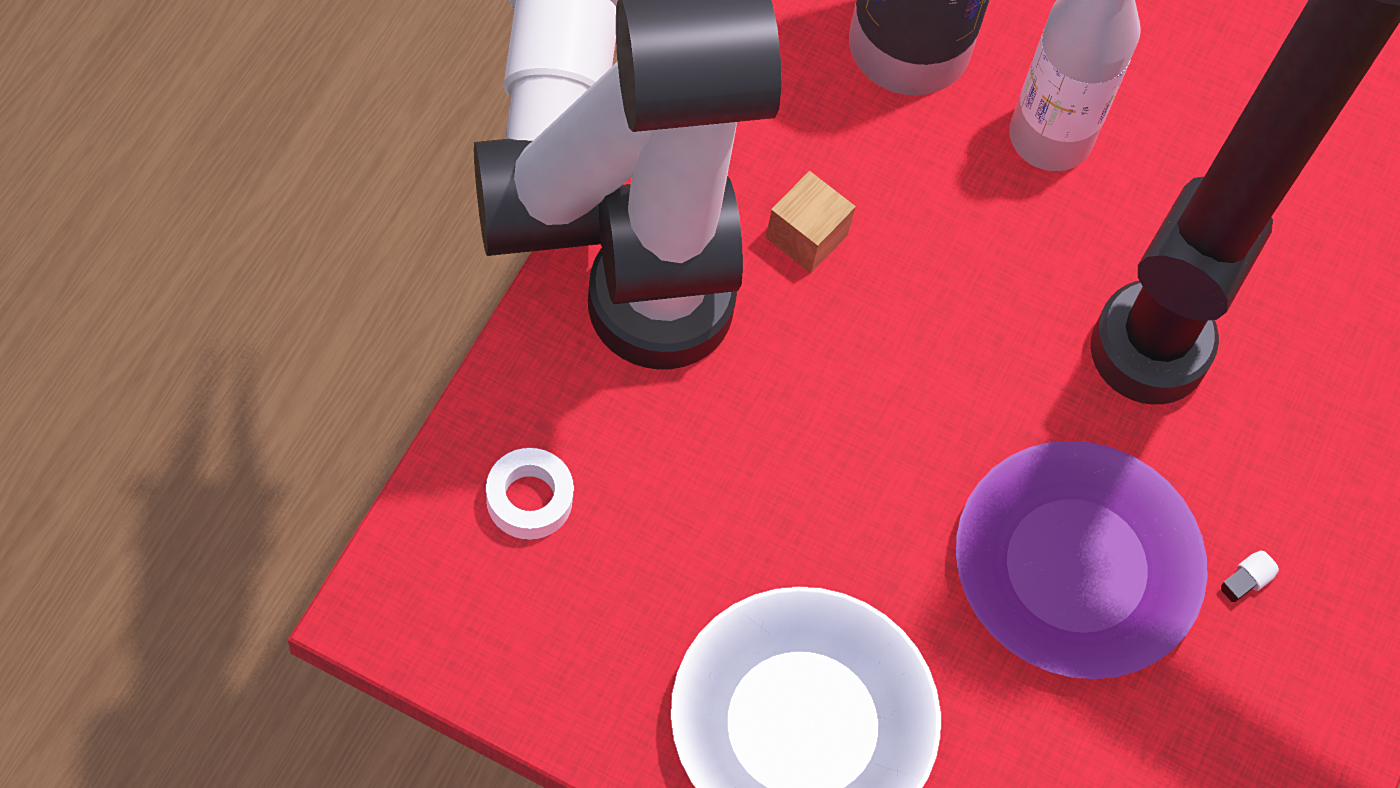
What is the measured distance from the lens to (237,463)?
237.6 centimetres

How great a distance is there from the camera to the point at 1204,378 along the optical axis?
5.579 ft

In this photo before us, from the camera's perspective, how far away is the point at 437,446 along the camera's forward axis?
163.7cm

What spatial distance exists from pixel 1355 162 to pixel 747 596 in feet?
1.791

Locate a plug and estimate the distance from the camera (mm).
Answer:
(1250, 576), 1628 mm

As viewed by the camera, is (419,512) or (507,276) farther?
(507,276)

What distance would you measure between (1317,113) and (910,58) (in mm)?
415

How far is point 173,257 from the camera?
2.461 metres

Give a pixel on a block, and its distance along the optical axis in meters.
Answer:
(810, 222), 1.681 meters

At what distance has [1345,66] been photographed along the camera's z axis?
132.9cm

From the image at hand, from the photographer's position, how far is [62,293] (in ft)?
7.992

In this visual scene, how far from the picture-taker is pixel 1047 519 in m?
1.644

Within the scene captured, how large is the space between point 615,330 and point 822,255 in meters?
0.158

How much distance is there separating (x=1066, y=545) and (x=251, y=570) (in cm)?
95.3

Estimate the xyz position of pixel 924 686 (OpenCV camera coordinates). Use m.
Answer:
(0.139, 0.181, 1.572)

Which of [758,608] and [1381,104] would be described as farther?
[1381,104]

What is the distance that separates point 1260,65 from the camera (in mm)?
1809

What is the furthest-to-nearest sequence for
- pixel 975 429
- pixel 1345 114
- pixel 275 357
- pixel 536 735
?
pixel 275 357 → pixel 1345 114 → pixel 975 429 → pixel 536 735

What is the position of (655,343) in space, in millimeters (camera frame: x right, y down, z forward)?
(-29, -33, 1641)
